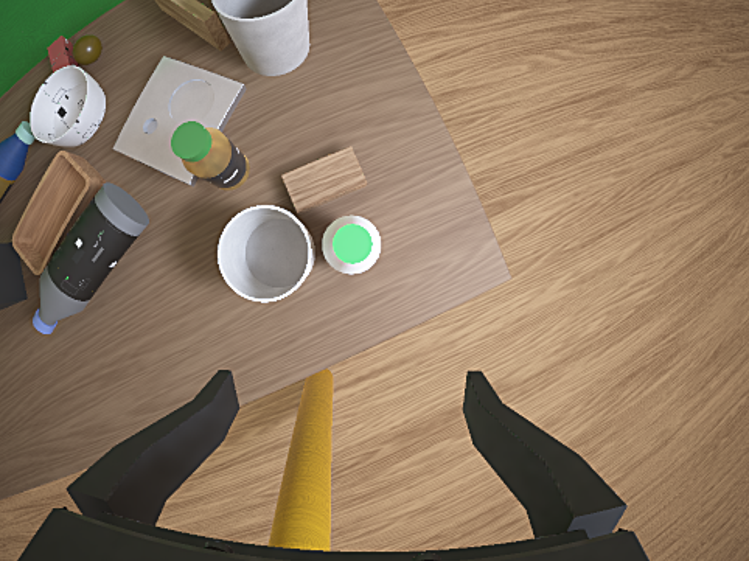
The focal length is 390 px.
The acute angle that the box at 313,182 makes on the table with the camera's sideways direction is 23 deg.
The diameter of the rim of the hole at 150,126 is 0.019 metres.
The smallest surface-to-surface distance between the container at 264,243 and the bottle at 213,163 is 0.042 metres.
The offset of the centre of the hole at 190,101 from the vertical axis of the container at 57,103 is 0.167 metres.
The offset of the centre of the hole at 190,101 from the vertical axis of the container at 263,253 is 0.193 metres.
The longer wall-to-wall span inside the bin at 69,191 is 0.123 metres.
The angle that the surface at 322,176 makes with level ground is 0 deg.
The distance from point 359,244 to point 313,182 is 0.111 metres.
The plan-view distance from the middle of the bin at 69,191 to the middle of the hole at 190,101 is 0.206 metres.
